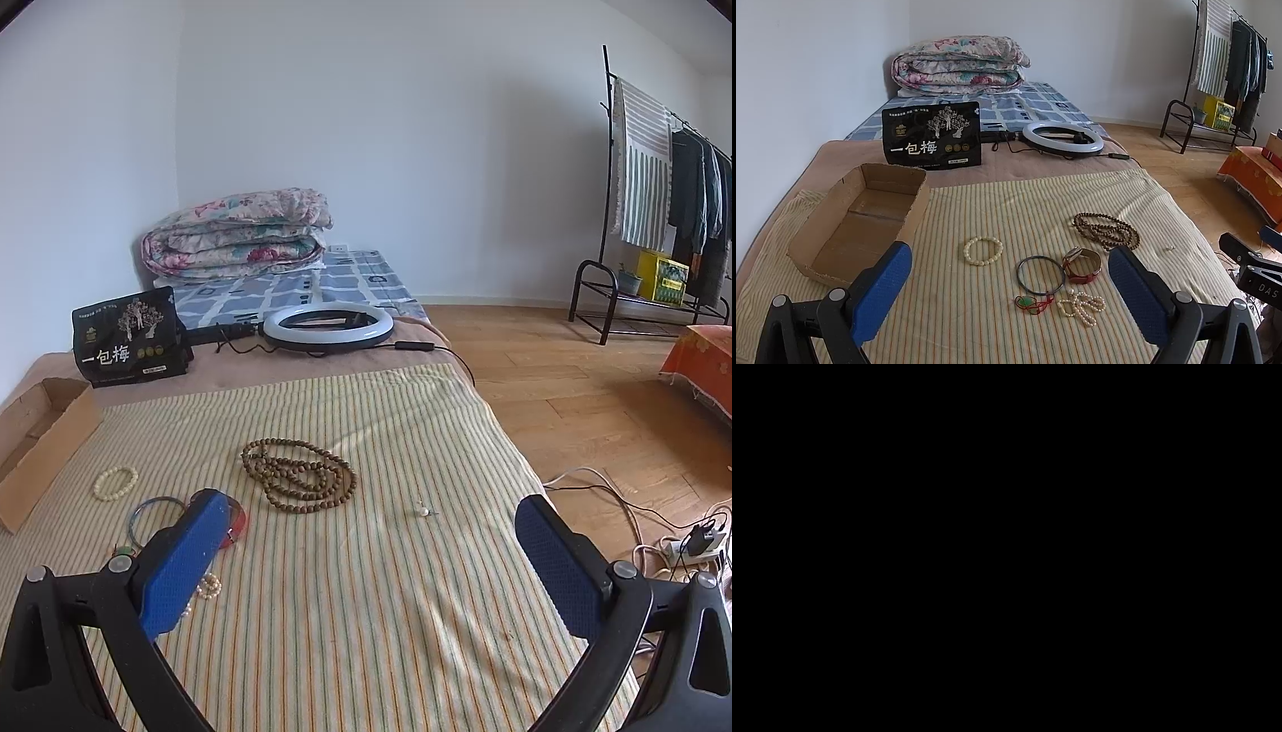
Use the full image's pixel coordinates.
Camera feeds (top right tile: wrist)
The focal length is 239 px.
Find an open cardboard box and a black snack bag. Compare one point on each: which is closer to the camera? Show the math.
Open cardboard box: pixel (862, 219), depth ≈ 37.7 cm
Black snack bag: pixel (932, 135), depth ≈ 53.4 cm
Compare the depths: 37.7 < 53.4
Closer to the camera: open cardboard box
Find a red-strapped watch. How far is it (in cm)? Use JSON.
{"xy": [1083, 271], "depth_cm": 33.4}
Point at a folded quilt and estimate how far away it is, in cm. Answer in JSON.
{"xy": [960, 66], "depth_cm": 115.1}
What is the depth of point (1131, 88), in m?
1.778
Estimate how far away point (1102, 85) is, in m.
1.759
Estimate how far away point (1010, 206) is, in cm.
45.4
